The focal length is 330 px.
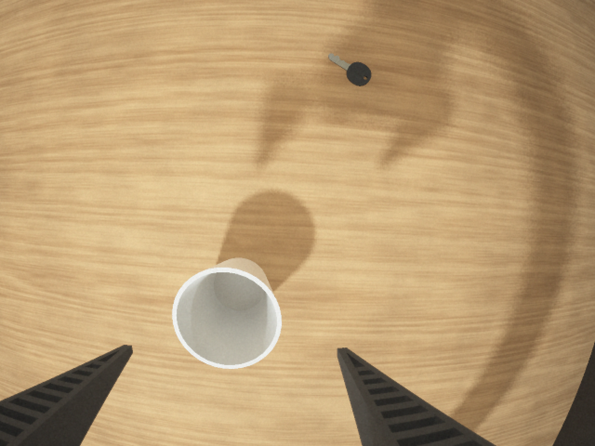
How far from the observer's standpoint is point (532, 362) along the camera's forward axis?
33.3 cm

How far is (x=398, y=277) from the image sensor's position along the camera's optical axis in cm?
30.6

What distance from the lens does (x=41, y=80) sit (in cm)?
26.2

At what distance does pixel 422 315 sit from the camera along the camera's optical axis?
31.2cm

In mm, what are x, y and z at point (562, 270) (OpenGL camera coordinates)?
(334, -59, -322)

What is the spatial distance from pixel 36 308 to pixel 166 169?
22.9 cm

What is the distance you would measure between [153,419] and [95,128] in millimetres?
322

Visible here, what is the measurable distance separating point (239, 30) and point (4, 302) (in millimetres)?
411

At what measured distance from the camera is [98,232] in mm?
284

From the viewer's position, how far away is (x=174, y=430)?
0.310m

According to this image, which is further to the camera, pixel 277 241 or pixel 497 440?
pixel 497 440

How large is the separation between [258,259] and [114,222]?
0.144 meters

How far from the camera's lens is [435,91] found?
0.955 ft

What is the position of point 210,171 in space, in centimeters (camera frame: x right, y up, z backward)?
(-7.7, 4.6, -28.6)

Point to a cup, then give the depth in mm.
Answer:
[228, 315], 283 mm

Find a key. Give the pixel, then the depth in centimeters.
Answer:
(353,71), 28.2 centimeters

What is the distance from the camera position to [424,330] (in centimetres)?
31.4
